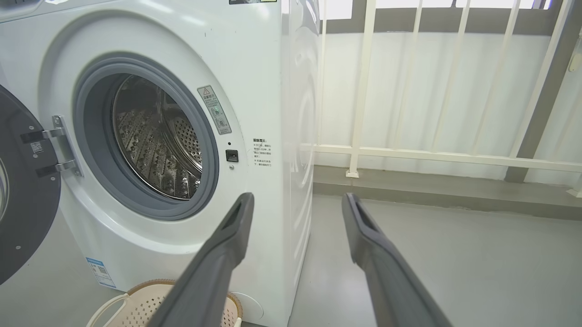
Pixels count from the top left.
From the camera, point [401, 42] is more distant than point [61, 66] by 73.9 cm.
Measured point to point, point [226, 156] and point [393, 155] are 112.7 cm apart.
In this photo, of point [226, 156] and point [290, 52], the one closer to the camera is point [290, 52].
